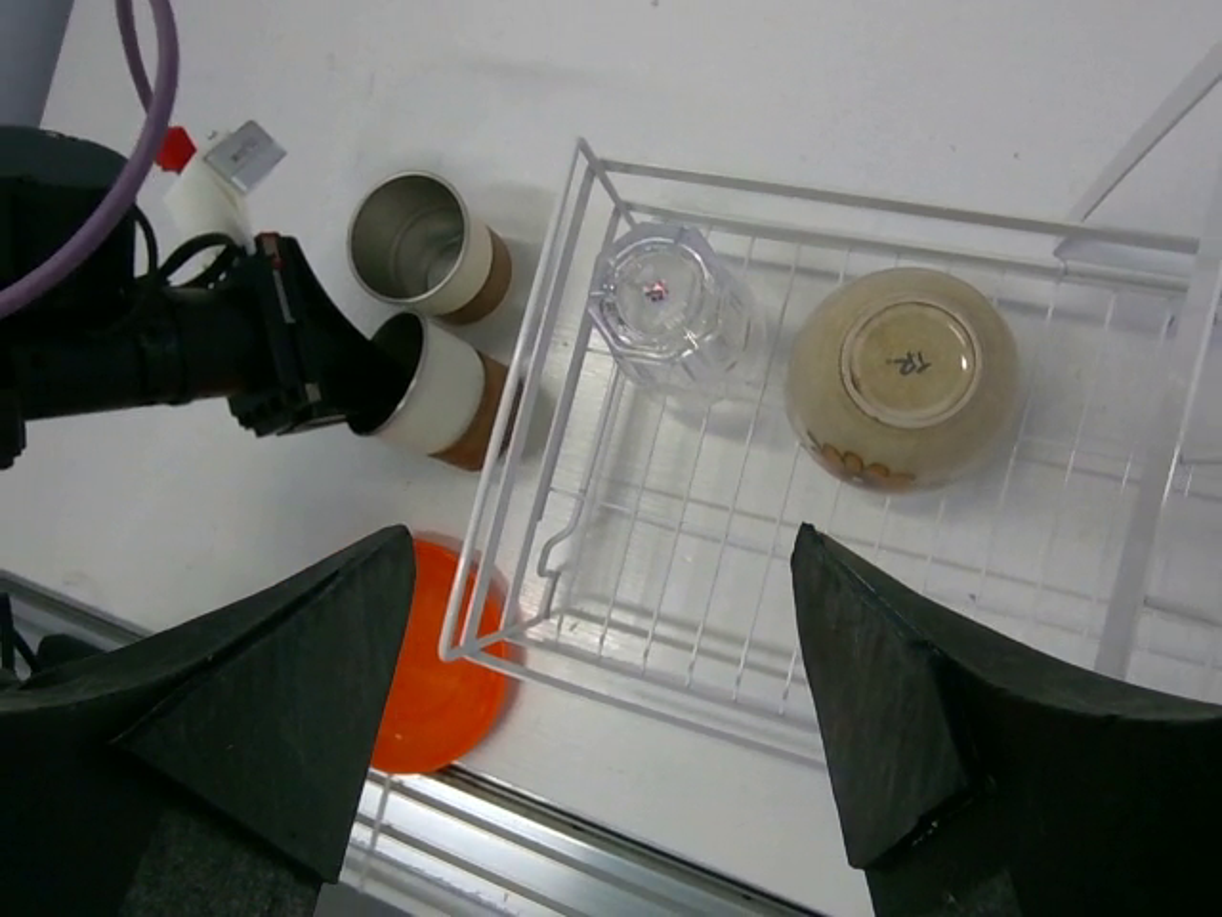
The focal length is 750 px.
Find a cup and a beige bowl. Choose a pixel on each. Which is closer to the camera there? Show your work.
Cup: at (430, 258), depth ≈ 47.0 cm
Beige bowl: at (902, 386), depth ≈ 33.4 cm
Compare the depths: 33.4 < 47.0
Answer: beige bowl
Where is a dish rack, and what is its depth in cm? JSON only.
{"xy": [638, 514], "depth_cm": 46.9}
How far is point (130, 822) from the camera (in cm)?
6.7
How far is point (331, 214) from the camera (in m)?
0.537
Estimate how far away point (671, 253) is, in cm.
33.9
